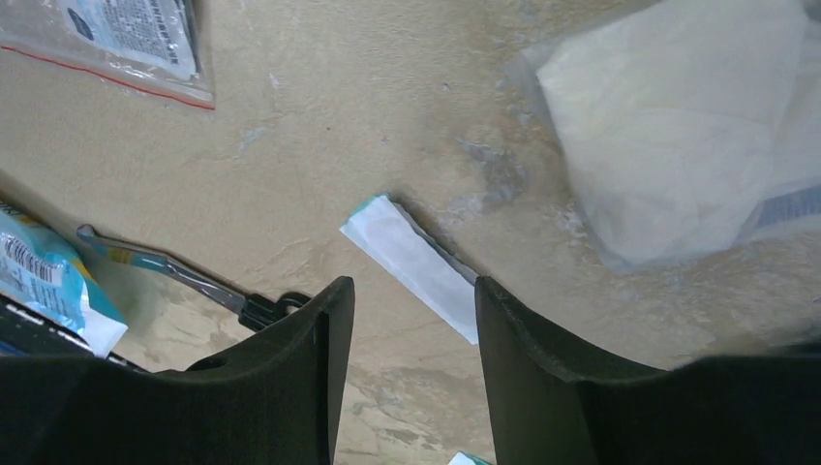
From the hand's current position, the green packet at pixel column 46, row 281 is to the left.
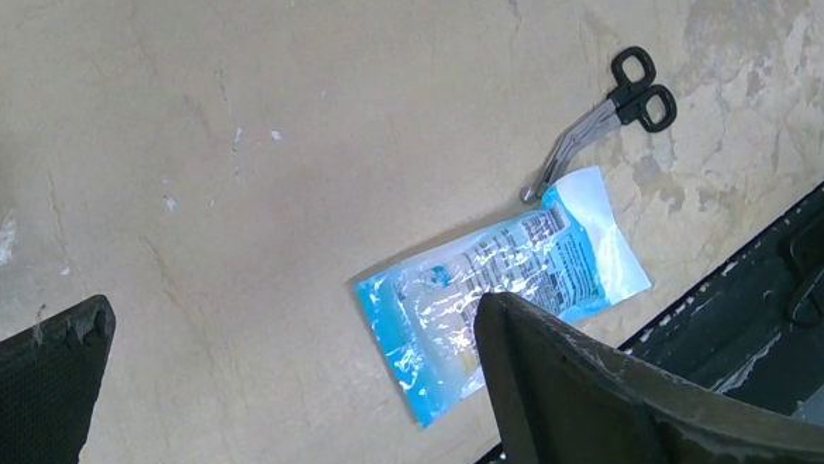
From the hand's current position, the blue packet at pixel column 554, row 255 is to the right.
